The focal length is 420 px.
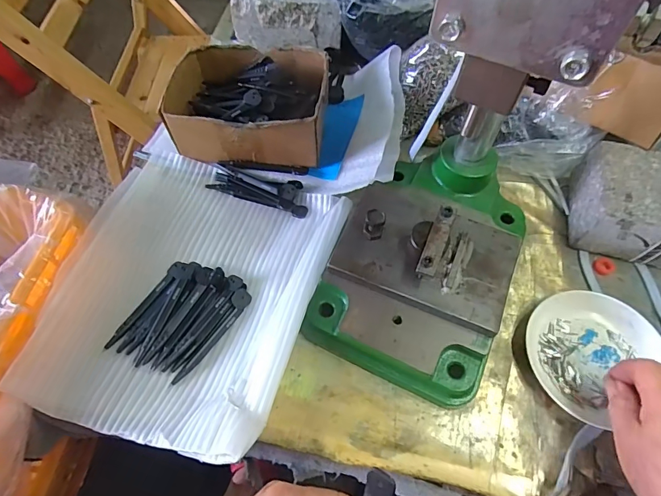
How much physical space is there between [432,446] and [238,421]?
0.507ft

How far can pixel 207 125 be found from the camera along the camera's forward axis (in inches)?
16.37

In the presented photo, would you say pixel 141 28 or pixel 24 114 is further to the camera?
pixel 24 114

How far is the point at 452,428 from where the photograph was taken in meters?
0.348

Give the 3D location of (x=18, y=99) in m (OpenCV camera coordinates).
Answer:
(-0.851, -0.405, 1.150)

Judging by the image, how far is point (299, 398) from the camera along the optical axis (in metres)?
0.353

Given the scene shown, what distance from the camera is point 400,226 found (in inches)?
15.22

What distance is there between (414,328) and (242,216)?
212 millimetres

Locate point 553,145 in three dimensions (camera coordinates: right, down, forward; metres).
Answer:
(0.237, -0.108, 0.449)

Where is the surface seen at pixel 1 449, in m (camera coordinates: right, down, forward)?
(-0.257, 0.157, 0.329)

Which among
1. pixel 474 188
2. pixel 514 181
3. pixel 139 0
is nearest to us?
pixel 474 188

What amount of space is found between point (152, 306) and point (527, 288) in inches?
14.00

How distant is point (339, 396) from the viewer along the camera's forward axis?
357 millimetres

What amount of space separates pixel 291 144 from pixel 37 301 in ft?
0.902

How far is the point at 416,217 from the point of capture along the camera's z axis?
395mm

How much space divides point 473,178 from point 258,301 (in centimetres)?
24.3

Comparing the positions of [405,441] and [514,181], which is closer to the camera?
[405,441]

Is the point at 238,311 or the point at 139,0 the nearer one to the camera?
the point at 238,311

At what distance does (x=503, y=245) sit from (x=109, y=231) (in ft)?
1.217

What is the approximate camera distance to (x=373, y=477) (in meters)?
0.237

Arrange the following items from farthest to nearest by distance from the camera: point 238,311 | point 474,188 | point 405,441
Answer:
point 474,188
point 238,311
point 405,441

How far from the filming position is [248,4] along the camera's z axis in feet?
1.669

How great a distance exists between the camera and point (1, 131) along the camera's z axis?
113.7 cm
